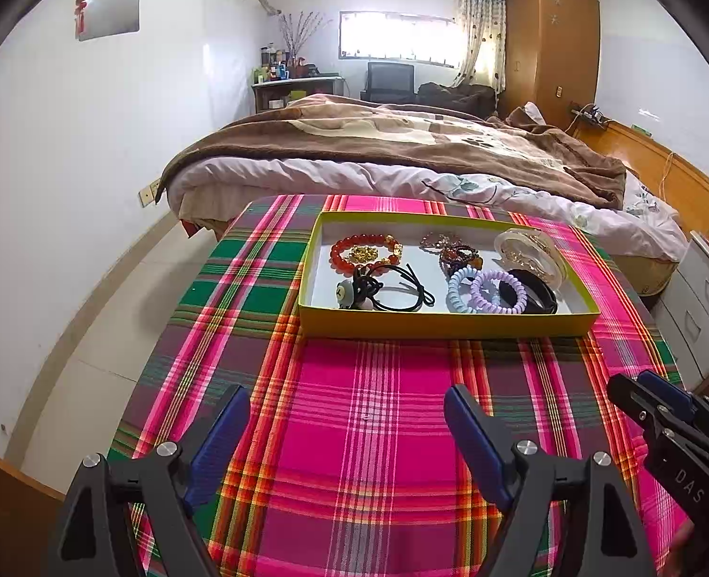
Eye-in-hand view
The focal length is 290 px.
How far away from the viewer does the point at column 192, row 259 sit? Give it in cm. around 116.5 centimeters
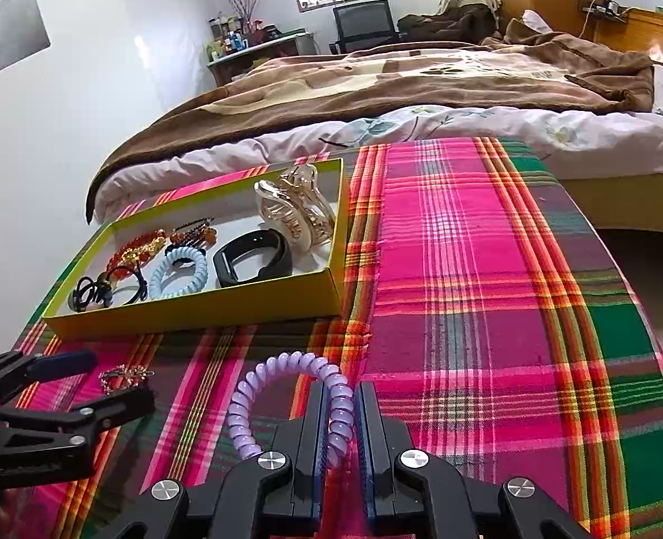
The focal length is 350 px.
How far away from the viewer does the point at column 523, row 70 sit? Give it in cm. around 94.1 centimeters
